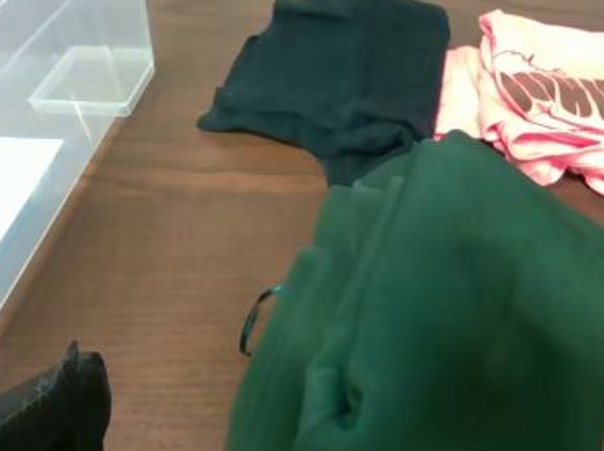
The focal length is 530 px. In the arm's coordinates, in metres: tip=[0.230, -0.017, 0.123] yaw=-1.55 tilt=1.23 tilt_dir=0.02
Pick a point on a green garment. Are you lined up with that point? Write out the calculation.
Green garment: pixel (424, 394)
Going straight down, the gripper lands: below the picture
Offset right in the picture ≈ 0.018 m
Offset up in the picture ≈ 0.037 m
Picture right, in the arm's axes = (cos(yaw), sin(yaw)) = (cos(-1.55), sin(-1.55)) = (0.021, -1.000)
Picture up, in the arm's axes = (-sin(yaw), cos(yaw)) = (1.000, 0.021)
Move = offset right × picture right + offset up × picture up = 0.018 × (0.021, -1.000) + 0.037 × (1.000, 0.021) = (0.037, -0.017) m
Goal = tip + move = (0.230, -0.017) + (0.037, -0.017) = (0.267, -0.034) m
Distance to move = √(0.037² + (-0.017)²) = 0.041 m
Lined up (within 0.02 m)? 0.041 ≥ 0.02, so no
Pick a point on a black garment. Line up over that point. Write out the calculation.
Black garment: pixel (329, 87)
Going straight down, the gripper lands: below the picture
Offset right in the picture ≈ -0.029 m
Offset up in the picture ≈ 0.275 m
Picture right, in the arm's axes = (cos(yaw), sin(yaw)) = (cos(-1.55), sin(-1.55)) = (0.021, -1.000)
Picture up, in the arm's axes = (-sin(yaw), cos(yaw)) = (1.000, 0.021)
Move = offset right × picture right + offset up × picture up = -0.029 × (0.021, -1.000) + 0.275 × (1.000, 0.021) = (0.274, 0.035) m
Goal = tip + move = (0.230, -0.017) + (0.274, 0.035) = (0.504, 0.018) m
Distance to move = √(0.274² + 0.035²) = 0.276 m
Lined up before the move (within 0.02 m)? 0.276 ≥ 0.02, so no
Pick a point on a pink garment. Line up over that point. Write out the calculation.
Pink garment: pixel (547, 93)
Going straight down, the gripper lands: below the picture
Offset right in the picture ≈ 0.107 m
Offset up in the picture ≈ 0.237 m
Picture right, in the arm's axes = (cos(yaw), sin(yaw)) = (cos(-1.55), sin(-1.55)) = (0.021, -1.000)
Picture up, in the arm's axes = (-sin(yaw), cos(yaw)) = (1.000, 0.021)
Move = offset right × picture right + offset up × picture up = 0.107 × (0.021, -1.000) + 0.237 × (1.000, 0.021) = (0.239, -0.102) m
Goal = tip + move = (0.230, -0.017) + (0.239, -0.102) = (0.469, -0.119) m
Distance to move = √(0.239² + (-0.102)²) = 0.260 m
Lined up before the move (within 0.02 m)? 0.260 ≥ 0.02, so no
